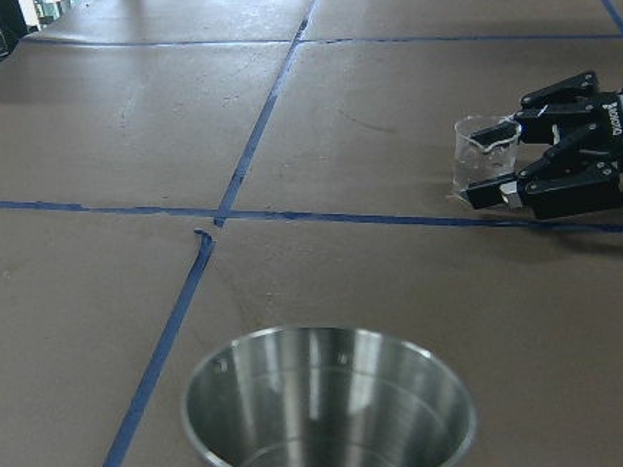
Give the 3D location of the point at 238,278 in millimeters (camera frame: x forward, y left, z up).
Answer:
(490, 54, -33)

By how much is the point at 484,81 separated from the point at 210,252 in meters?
0.392

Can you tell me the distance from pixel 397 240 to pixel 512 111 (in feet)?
0.801

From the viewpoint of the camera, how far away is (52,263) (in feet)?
1.692

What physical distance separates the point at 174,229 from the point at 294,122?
0.203 meters

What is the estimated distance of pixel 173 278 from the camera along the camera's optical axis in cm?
49.4

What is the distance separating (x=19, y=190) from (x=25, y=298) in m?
0.166

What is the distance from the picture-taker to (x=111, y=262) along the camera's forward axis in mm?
514

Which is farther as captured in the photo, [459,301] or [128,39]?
[128,39]

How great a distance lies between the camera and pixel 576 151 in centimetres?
49.2

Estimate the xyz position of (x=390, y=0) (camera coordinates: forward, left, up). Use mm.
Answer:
(982, -113, 335)

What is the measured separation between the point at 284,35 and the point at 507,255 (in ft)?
1.706

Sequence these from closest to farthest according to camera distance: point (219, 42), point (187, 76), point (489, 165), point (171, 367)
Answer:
point (171, 367)
point (489, 165)
point (187, 76)
point (219, 42)

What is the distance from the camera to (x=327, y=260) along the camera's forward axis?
0.503 meters

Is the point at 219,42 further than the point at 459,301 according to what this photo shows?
Yes

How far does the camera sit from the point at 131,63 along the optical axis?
85.2cm

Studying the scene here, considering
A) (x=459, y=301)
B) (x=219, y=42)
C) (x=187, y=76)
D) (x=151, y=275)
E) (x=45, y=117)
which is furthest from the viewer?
(x=219, y=42)

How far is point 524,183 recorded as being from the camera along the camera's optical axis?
502 millimetres

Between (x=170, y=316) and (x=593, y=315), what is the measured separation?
279mm

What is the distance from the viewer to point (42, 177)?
0.627 m

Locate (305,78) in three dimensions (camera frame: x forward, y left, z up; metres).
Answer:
(0.778, 0.007, 0.179)

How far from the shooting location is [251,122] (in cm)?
69.4

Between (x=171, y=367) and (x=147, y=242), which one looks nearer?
(x=171, y=367)
